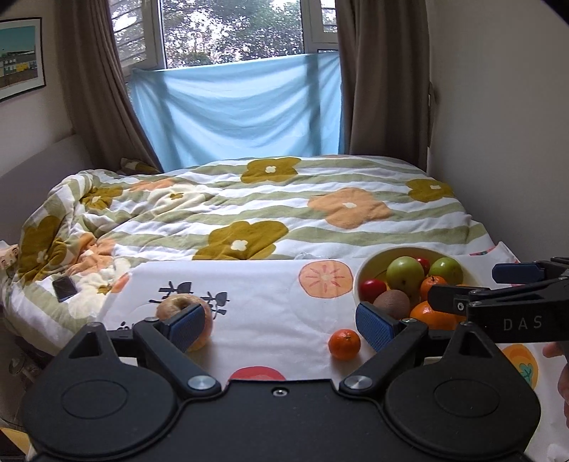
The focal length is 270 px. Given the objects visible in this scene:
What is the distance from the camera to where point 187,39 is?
3.869 feet

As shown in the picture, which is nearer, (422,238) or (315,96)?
(422,238)

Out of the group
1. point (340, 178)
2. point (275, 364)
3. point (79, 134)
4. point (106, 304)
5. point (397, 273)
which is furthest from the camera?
point (79, 134)

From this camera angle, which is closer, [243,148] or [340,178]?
[340,178]

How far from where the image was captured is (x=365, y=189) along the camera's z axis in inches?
39.99

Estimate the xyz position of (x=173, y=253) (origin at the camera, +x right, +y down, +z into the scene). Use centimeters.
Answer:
(-34.7, 2.4, 81.7)

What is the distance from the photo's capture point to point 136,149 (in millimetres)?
1493

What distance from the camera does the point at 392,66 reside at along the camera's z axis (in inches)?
43.44

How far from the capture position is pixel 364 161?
47.88 inches

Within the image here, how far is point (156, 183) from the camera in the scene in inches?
46.31

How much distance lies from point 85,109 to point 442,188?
208.9 cm

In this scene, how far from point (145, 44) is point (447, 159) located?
6.256 ft

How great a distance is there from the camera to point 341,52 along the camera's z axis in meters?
1.14

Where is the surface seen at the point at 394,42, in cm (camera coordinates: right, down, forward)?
(61.7, -110.4, 101.1)

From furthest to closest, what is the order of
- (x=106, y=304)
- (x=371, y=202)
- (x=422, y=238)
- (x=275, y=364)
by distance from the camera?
(x=371, y=202), (x=422, y=238), (x=106, y=304), (x=275, y=364)

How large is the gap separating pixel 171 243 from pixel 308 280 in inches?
24.53

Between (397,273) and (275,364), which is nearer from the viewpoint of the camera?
(275,364)

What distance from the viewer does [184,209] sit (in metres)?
1.01

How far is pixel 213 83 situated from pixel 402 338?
1680mm

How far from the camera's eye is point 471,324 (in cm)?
8.4

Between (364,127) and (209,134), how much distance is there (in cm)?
93.9

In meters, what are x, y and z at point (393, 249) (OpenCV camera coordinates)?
(0.176, 0.004, 0.385)

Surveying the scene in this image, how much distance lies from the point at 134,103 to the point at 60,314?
142.3 centimetres
